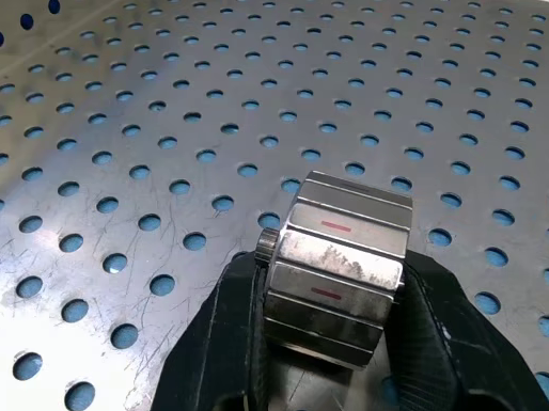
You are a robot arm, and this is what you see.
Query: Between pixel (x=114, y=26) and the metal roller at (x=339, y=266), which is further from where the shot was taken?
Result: pixel (x=114, y=26)
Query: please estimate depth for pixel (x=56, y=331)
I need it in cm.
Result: ~9.8 cm
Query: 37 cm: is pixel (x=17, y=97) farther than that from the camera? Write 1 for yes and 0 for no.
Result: 0
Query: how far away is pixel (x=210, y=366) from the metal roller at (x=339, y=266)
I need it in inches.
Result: ~1.2 in
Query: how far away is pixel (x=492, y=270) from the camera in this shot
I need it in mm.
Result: ~110 mm
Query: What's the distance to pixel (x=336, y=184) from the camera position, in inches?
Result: ~3.6 in
